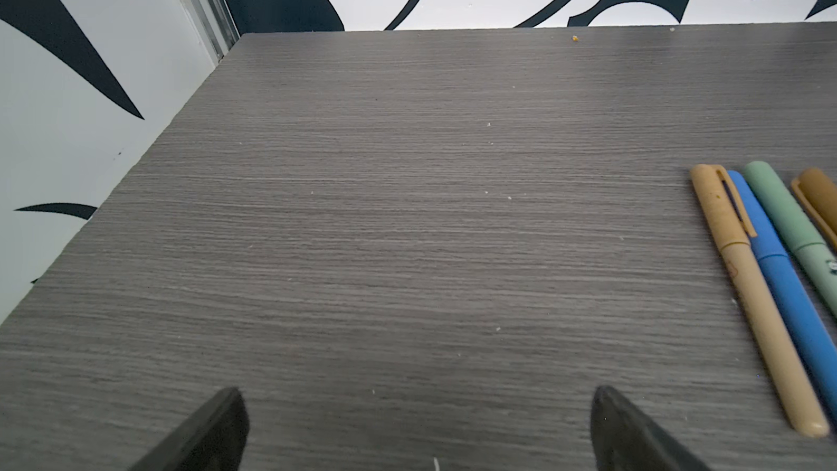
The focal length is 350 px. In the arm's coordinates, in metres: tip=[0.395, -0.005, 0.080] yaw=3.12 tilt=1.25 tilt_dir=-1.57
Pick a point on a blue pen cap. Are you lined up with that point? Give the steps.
Blue pen cap: at (767, 246)
Going straight down, the gripper lands at: (420, 469)
Offset right in the image: about 0.182 m
Offset up in the image: about 0.084 m
Image right, in the arm's axes = (cos(yaw), sin(yaw)) = (cos(3.12), sin(3.12)) = (-1.000, 0.022)
Image up, in the arm's axes = (-sin(yaw), cos(yaw)) = (-0.022, -1.000)
Move = offset right * image right + offset up * image up = 0.182 * (-1.000, 0.022) + 0.084 * (-0.022, -1.000) = (-0.184, -0.080) m
New position = tip + move = (0.395, -0.005) + (-0.184, -0.080) = (0.211, -0.085) m
Length of the move = sqrt((-0.184)^2 + (-0.080)^2) = 0.201 m
Lined up (within 0.02 m)? 0.201 >= 0.02, so no
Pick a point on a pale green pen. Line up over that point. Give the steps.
Pale green pen: at (806, 244)
Going straight down, the gripper lands at: (420, 469)
Offset right in the image: about 0.202 m
Offset up in the image: about 0.083 m
Image right, in the arm's axes = (cos(yaw), sin(yaw)) = (cos(3.12), sin(3.12)) = (-1.000, 0.022)
Image up, in the arm's axes = (-sin(yaw), cos(yaw)) = (-0.022, -1.000)
Move = offset right * image right + offset up * image up = 0.202 * (-1.000, 0.022) + 0.083 * (-0.022, -1.000) = (-0.204, -0.079) m
New position = tip + move = (0.395, -0.005) + (-0.204, -0.079) = (0.191, -0.084) m
Length of the move = sqrt((-0.204)^2 + (-0.079)^2) = 0.219 m
Already lined up (within 0.02 m)? 0.219 >= 0.02, so no
